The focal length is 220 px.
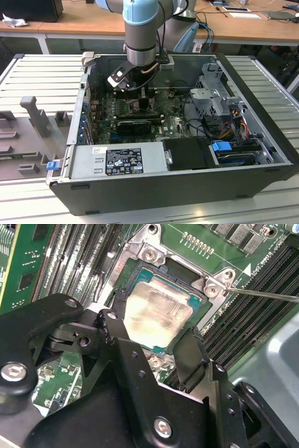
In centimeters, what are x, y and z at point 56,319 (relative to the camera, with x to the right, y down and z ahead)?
(-3.8, -0.7, 8.8)

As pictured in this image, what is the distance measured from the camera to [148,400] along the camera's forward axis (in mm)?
69

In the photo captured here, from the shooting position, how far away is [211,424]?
8.0 cm

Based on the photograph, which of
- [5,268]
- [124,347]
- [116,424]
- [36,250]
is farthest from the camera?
[5,268]

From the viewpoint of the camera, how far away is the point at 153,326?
15.4 cm

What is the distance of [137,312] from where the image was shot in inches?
5.80

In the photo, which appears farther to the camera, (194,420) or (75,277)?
(75,277)

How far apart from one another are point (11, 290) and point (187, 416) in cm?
10.7

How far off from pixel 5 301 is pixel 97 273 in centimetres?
5.4

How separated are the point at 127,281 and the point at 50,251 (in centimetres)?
4.9

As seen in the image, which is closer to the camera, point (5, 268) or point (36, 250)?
point (36, 250)

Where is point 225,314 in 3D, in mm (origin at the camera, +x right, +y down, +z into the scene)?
(53, -15, 159)

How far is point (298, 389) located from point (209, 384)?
7.8 centimetres

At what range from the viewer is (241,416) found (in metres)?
0.087

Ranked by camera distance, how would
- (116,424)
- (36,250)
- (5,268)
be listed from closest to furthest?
(116,424) → (36,250) → (5,268)

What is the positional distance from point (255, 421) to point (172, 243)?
0.340 ft

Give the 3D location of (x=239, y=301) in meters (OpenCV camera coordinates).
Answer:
(0.062, -0.024, 0.153)

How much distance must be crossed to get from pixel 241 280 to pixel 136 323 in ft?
0.245

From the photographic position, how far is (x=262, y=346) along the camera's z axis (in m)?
0.176

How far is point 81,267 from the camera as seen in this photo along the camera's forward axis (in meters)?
0.135

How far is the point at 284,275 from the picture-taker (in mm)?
143

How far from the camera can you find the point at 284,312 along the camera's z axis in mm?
159

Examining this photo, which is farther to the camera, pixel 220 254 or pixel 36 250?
pixel 220 254
